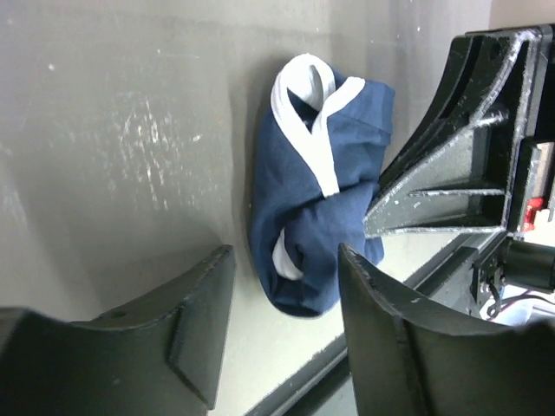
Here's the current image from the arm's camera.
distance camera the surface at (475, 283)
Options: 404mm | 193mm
404mm
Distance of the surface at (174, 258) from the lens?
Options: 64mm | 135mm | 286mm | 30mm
135mm
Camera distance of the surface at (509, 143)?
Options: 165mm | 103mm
165mm
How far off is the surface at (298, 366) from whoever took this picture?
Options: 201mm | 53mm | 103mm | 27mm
201mm
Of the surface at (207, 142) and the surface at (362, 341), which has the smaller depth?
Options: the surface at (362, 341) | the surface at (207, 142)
the surface at (362, 341)
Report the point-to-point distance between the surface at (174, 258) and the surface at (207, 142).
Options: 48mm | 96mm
48mm
